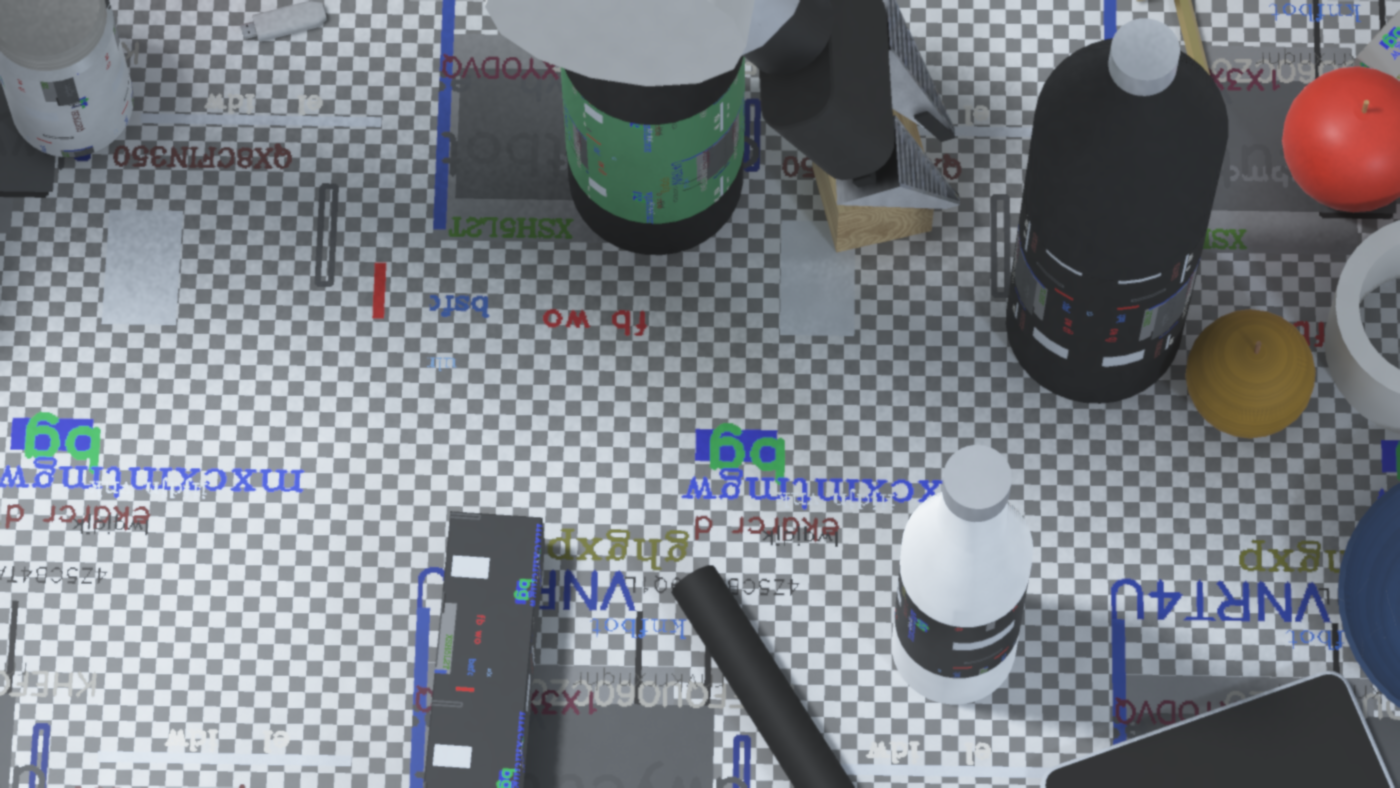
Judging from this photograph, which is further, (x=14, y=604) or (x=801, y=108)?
(x=14, y=604)

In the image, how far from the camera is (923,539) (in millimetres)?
2207

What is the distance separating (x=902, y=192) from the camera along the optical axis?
204.7 centimetres

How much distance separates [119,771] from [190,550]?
116 millimetres

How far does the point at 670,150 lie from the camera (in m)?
2.32

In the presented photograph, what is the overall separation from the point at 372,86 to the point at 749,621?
348mm

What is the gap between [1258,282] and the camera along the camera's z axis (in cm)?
242.8

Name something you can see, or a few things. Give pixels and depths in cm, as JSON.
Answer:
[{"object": "bottle", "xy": [962, 582], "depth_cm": 220.5}]

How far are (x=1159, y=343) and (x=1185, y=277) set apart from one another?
0.07 meters

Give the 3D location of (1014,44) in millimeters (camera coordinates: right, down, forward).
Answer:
(160, -177, 2477)

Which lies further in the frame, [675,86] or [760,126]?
[760,126]

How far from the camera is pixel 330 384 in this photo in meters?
2.41

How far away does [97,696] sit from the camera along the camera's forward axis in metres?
2.35

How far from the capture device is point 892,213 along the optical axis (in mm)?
2406

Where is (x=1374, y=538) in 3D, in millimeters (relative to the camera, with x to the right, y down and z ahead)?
(326, 70, 2360)

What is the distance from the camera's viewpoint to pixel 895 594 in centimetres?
236.8

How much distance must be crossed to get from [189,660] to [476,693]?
14.9cm

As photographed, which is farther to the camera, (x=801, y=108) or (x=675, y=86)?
(x=675, y=86)
